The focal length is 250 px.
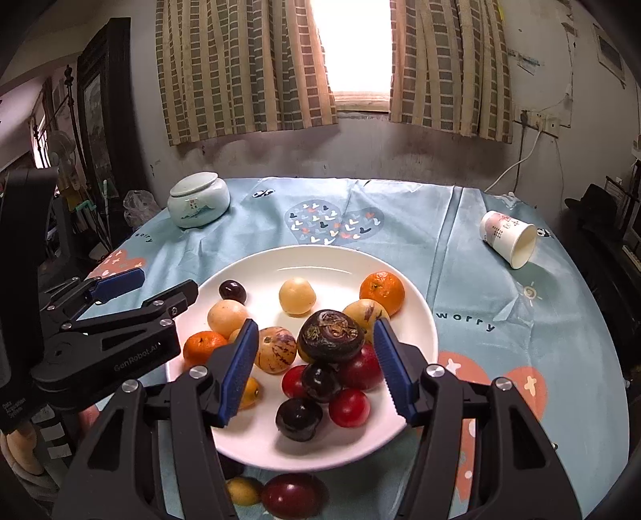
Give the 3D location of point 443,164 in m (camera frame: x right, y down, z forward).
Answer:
(0.510, -0.391, 0.847)

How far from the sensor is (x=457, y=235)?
13.99 inches

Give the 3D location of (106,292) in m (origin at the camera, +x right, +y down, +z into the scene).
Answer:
(-0.171, 0.025, 0.144)

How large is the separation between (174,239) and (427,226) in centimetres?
46.4

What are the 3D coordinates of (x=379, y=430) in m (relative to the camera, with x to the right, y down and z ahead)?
(0.045, 0.121, 0.142)

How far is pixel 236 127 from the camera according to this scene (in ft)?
2.834

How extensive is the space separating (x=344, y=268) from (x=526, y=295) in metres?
0.252

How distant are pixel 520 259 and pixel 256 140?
1.084 meters

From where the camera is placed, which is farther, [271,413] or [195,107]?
[195,107]

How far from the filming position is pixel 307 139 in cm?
95.1

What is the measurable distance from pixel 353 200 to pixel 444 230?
0.578 feet

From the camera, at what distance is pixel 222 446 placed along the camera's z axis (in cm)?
12.8

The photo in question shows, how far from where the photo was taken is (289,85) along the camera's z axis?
0.731m

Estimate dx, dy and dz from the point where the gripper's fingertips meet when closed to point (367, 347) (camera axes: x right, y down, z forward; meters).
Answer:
(0.038, 0.031, 0.054)

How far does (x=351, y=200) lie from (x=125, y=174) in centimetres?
151.8

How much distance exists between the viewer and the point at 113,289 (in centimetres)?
15.2

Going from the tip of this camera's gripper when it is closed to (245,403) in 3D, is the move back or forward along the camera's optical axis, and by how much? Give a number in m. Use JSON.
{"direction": "forward", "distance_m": 0.036}

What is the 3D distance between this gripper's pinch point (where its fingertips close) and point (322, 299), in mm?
148

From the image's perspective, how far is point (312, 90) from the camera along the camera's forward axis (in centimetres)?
74.9

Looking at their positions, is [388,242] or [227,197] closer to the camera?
[388,242]

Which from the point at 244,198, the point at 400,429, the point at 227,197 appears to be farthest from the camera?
the point at 244,198

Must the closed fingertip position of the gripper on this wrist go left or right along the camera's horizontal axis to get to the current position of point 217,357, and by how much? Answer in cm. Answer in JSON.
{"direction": "left", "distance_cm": 4.1}

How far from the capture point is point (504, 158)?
2.347ft

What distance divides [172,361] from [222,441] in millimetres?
92

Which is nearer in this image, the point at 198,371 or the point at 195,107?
the point at 198,371

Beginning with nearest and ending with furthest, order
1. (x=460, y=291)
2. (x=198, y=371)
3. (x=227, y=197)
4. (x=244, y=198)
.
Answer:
(x=198, y=371), (x=460, y=291), (x=227, y=197), (x=244, y=198)

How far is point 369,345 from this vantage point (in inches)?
7.35
